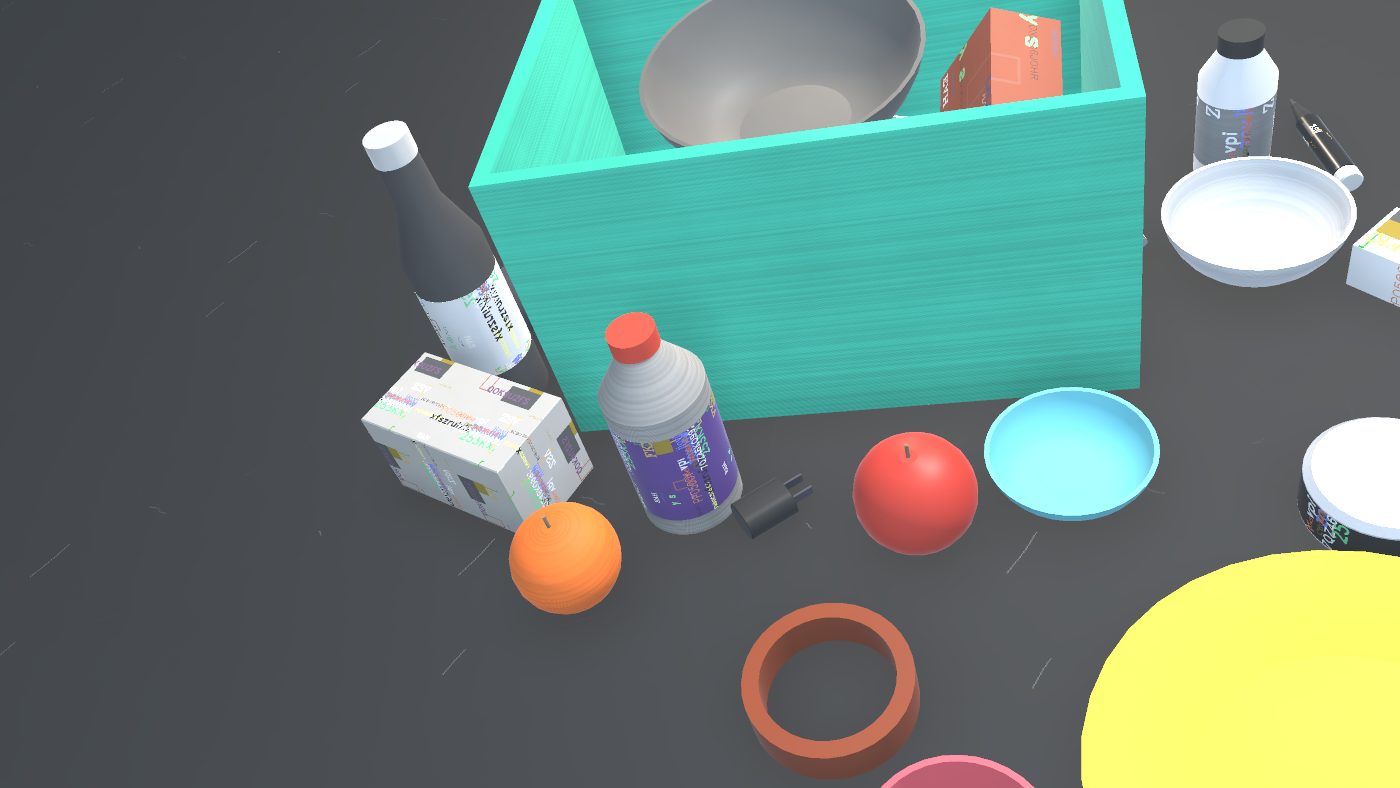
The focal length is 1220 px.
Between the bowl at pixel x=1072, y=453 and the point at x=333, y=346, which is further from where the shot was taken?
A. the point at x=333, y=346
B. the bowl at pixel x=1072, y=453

A

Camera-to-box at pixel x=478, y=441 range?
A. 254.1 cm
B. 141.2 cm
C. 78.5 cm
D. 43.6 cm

C

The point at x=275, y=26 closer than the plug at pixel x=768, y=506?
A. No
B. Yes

A

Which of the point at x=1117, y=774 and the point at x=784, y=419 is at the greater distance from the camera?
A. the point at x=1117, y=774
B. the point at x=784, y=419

B

